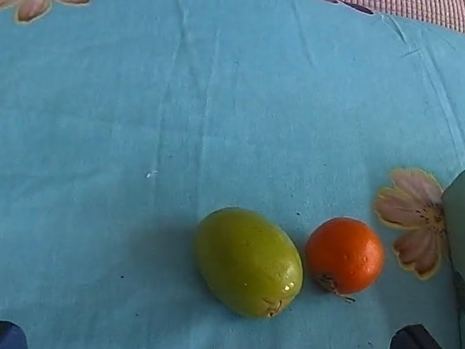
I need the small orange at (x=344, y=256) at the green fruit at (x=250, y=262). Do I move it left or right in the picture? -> Left
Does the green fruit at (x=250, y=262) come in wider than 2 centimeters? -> Yep
